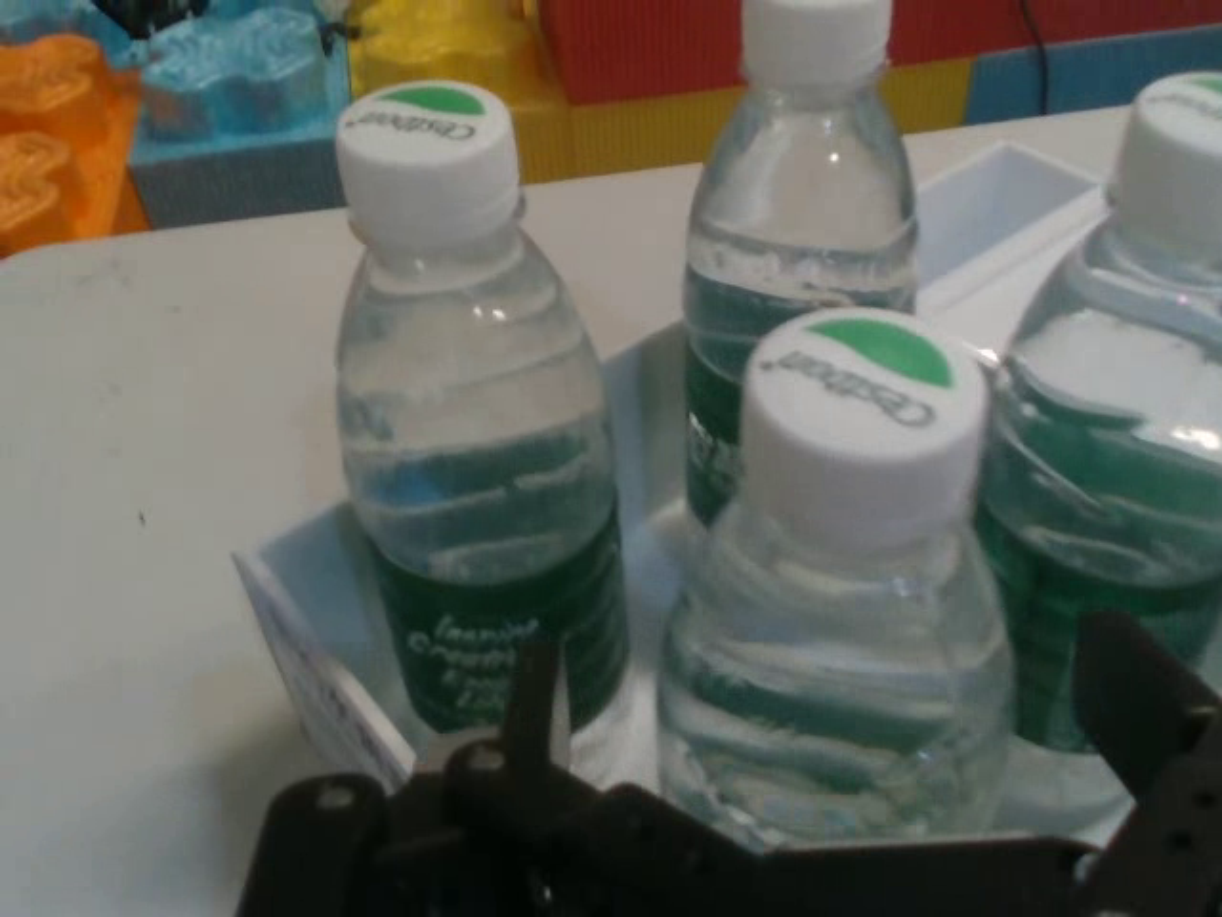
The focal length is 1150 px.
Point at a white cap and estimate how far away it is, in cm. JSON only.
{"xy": [863, 409], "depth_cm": 15.4}
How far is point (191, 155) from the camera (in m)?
0.801
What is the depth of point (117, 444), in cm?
43.3
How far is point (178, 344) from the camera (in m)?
0.478
